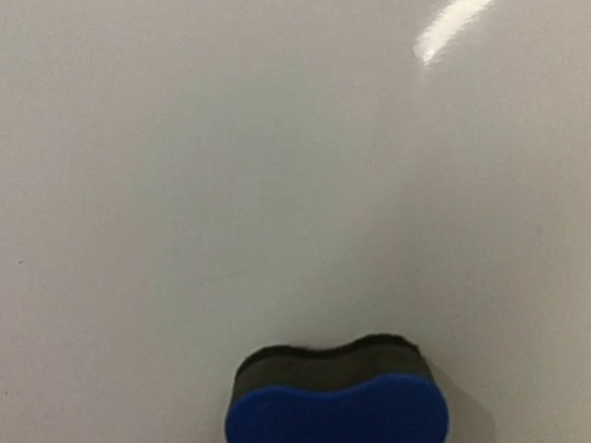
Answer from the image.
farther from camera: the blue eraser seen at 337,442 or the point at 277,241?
The point at 277,241.
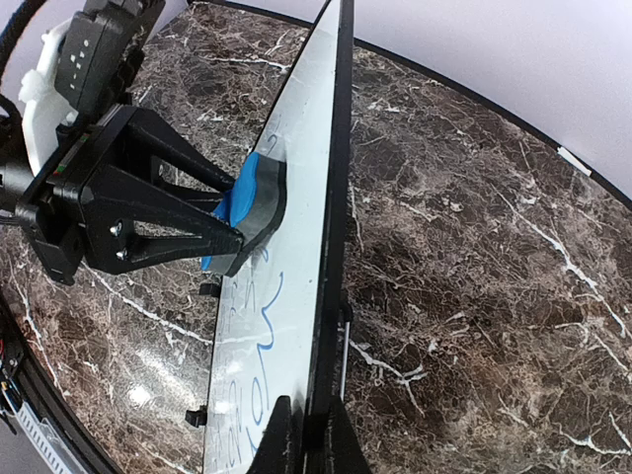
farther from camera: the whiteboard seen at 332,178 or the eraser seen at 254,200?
The eraser.
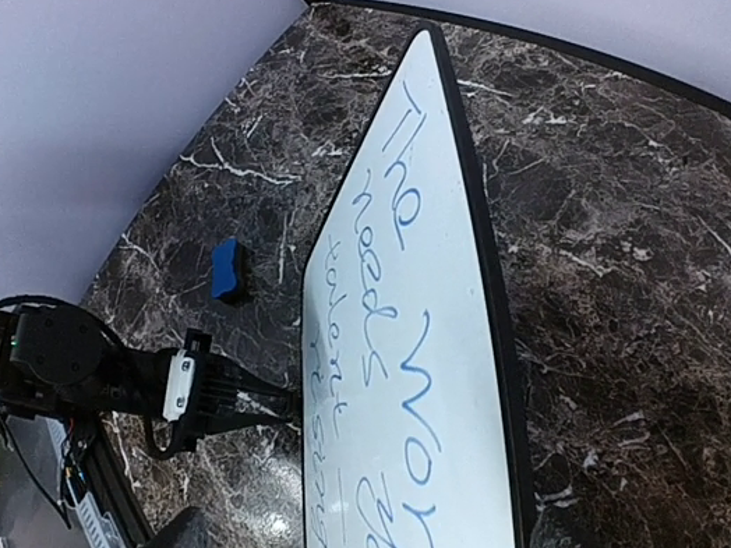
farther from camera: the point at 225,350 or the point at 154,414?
The point at 225,350.
